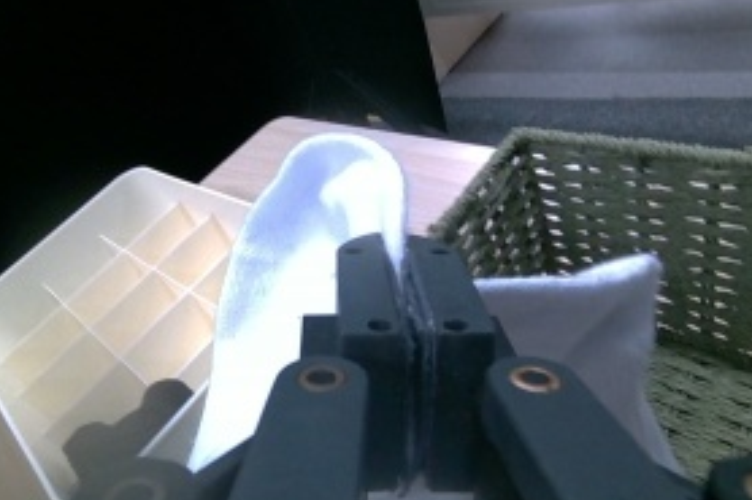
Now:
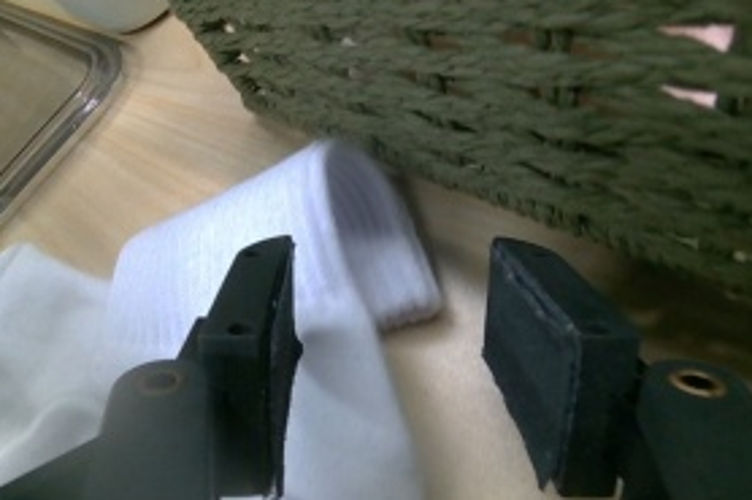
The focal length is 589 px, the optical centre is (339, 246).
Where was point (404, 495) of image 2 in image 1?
out of view
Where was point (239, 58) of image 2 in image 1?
out of view
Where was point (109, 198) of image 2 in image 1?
out of view
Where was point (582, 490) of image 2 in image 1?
on the gripper
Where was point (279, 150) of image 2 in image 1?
out of view
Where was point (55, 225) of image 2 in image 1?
out of view
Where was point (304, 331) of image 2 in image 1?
out of view
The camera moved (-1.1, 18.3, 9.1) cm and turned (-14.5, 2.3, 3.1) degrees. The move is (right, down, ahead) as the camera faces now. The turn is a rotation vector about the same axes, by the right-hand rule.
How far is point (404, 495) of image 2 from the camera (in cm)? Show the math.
Match in image 1: out of view, so can't triangulate
Depth by eye ≈ 11.4 cm
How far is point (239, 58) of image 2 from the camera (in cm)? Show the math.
Match in image 1: out of view, so can't triangulate
Depth by eye ≈ 17.4 cm
